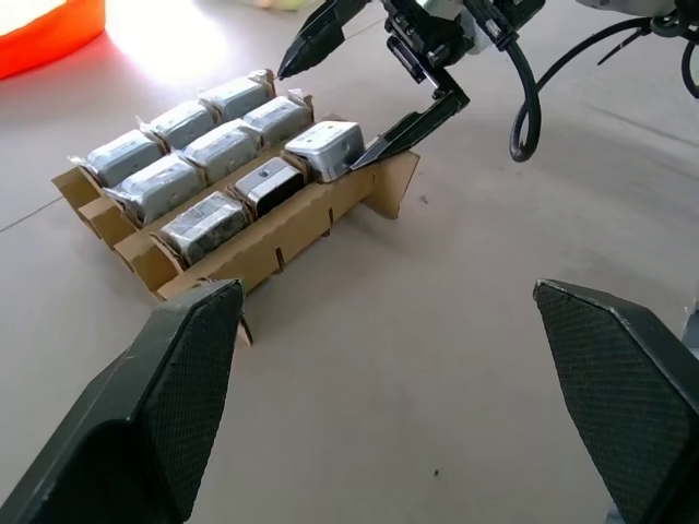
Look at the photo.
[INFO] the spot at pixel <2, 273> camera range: 0.270 m
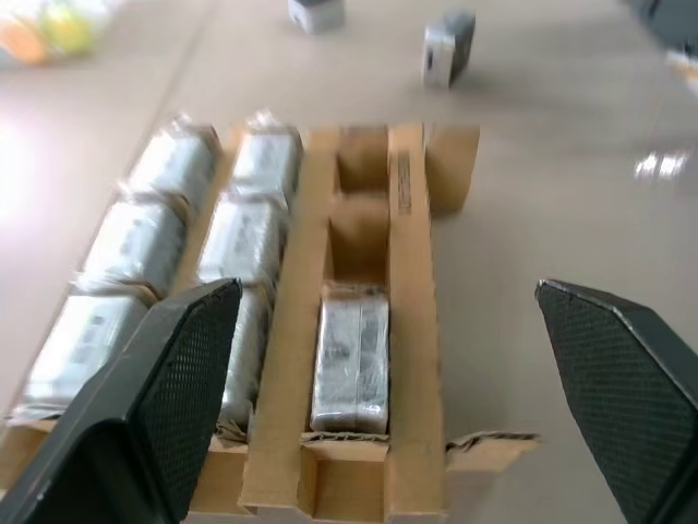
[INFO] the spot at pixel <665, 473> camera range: 0.062 m
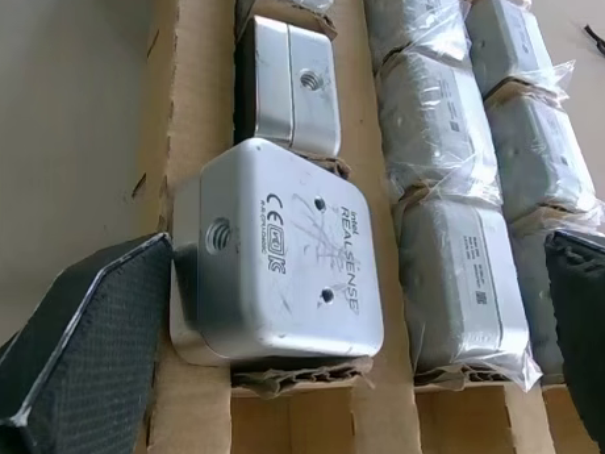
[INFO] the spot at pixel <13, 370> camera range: 0.059 m
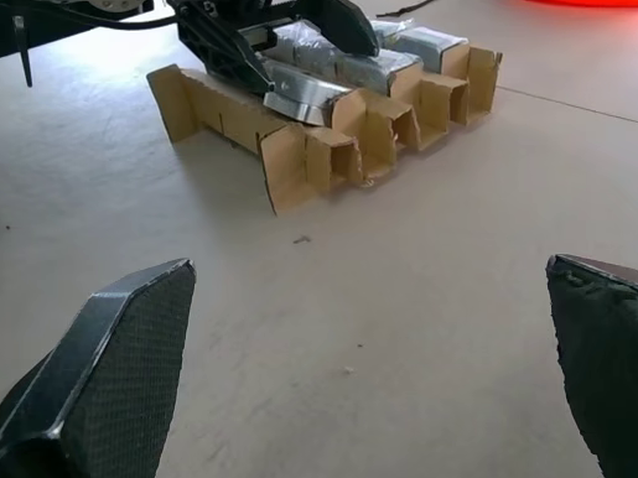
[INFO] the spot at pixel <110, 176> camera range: 0.318 m
